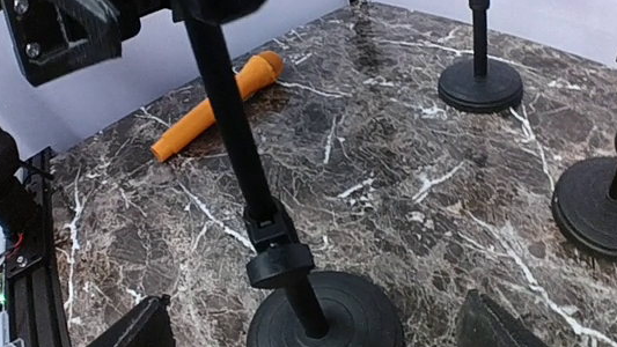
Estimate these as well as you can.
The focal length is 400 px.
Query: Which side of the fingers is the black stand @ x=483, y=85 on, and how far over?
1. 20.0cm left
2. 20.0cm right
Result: 2
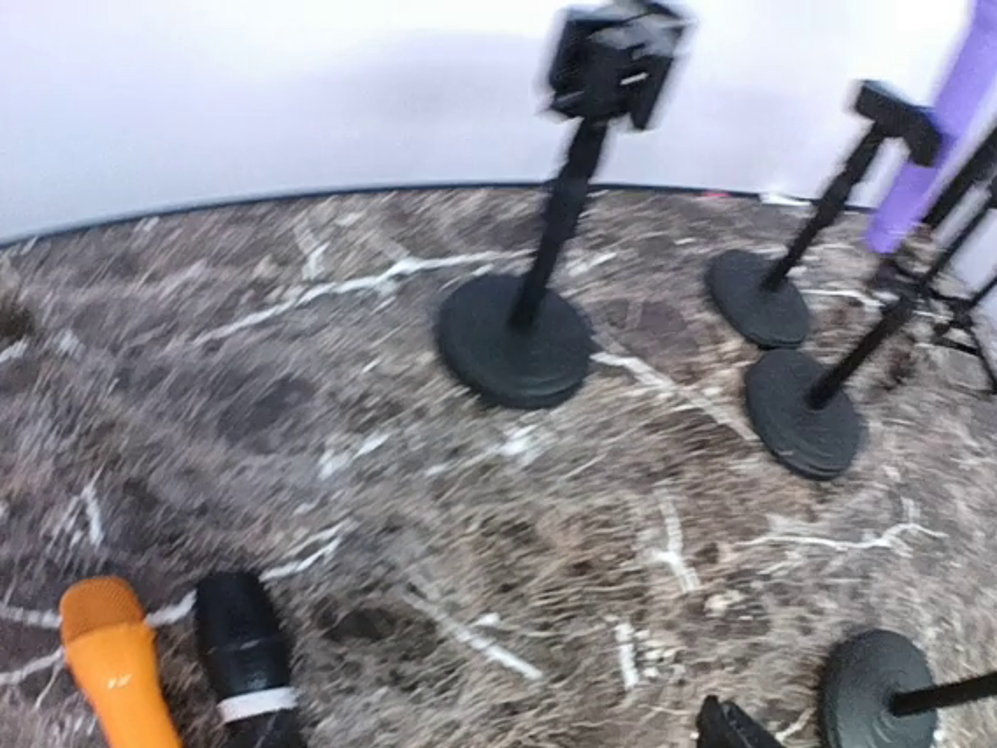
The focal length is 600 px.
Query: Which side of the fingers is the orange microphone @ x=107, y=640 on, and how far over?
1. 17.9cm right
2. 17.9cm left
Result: 2
